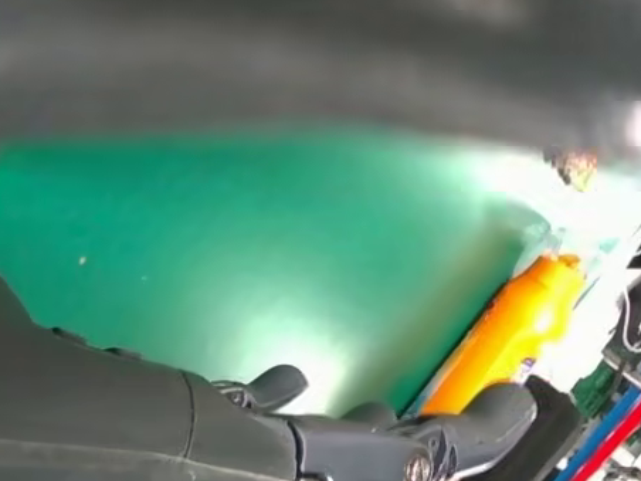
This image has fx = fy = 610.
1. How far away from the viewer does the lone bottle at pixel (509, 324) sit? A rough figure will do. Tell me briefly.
The camera is 0.57 m from the lone bottle at pixel (509, 324).
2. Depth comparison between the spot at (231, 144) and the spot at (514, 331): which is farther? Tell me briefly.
I'd go with the spot at (514, 331).
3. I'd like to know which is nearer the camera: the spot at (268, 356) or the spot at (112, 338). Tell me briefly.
It's the spot at (112, 338).
